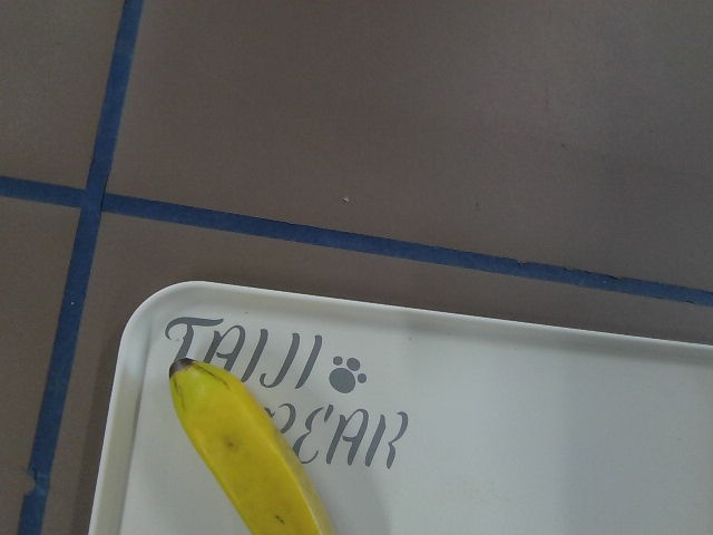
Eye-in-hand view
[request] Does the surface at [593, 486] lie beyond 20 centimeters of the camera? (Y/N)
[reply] Y.
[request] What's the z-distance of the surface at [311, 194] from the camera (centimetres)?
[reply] 28.4 centimeters.
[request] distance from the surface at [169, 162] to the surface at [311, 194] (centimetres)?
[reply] 7.5 centimeters.
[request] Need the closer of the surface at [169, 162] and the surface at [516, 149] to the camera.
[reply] The surface at [169, 162].
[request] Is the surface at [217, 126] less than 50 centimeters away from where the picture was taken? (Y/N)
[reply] Y.
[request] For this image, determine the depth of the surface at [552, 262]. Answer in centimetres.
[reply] 31.0 centimeters.
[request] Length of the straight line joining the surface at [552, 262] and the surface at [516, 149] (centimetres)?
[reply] 7.1 centimeters.
